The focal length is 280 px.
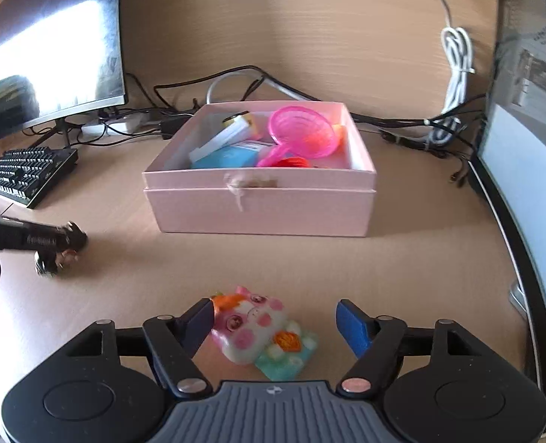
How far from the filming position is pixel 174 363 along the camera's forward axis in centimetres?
6.2

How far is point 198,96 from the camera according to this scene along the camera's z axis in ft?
1.576

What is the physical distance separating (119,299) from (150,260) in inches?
1.88

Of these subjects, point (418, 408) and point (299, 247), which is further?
point (299, 247)

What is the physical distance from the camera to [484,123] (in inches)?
11.04

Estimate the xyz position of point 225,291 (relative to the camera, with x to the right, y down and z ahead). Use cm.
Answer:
(-3.7, 5.4, 20.6)

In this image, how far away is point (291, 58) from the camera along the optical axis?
0.393 m

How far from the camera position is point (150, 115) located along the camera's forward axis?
0.516 metres

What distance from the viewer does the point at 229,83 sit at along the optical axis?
0.446m

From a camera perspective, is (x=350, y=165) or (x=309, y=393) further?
(x=350, y=165)

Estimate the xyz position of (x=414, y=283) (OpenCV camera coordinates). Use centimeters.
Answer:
(11.7, 4.9, 20.2)

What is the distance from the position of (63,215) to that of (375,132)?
19.36 inches

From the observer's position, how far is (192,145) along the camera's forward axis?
314 millimetres

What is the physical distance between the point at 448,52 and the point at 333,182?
0.316 m

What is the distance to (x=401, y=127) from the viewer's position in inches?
15.59

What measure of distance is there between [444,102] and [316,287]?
367 millimetres

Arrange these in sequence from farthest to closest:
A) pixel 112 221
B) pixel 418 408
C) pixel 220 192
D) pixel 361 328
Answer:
pixel 112 221
pixel 220 192
pixel 361 328
pixel 418 408

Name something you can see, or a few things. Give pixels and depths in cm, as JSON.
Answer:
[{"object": "pig toy", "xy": [259, 332], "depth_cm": 12.5}, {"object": "box", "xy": [263, 205], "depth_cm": 22.9}]
